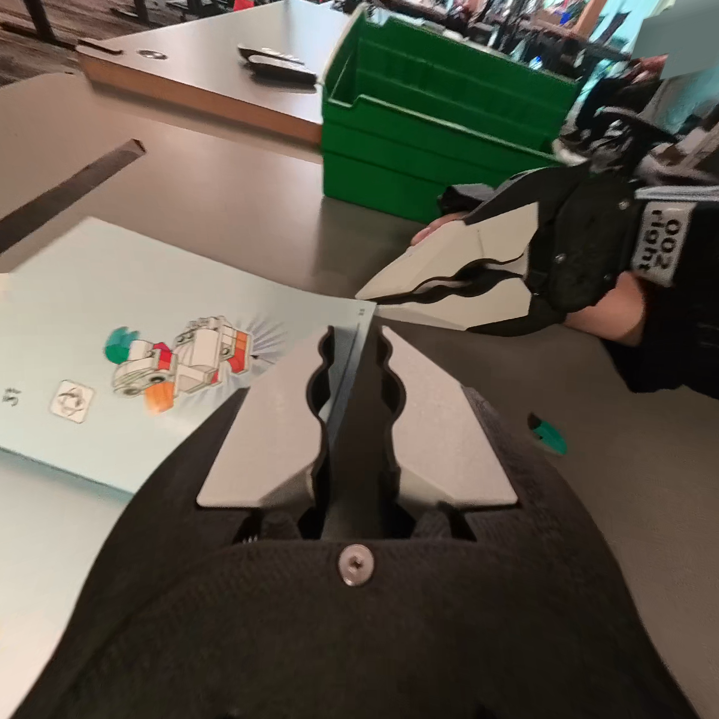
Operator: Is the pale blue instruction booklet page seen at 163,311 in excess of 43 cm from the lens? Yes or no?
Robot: No
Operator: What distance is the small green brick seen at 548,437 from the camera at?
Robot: Approx. 20.1 cm
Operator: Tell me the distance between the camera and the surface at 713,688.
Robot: Approx. 14.3 cm
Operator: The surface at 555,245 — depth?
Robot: Approx. 16.2 cm
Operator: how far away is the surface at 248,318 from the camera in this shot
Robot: Approx. 19.4 cm
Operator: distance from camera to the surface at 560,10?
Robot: Approx. 370.7 cm
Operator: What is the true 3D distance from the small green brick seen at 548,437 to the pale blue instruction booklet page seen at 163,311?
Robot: Approx. 26.5 cm
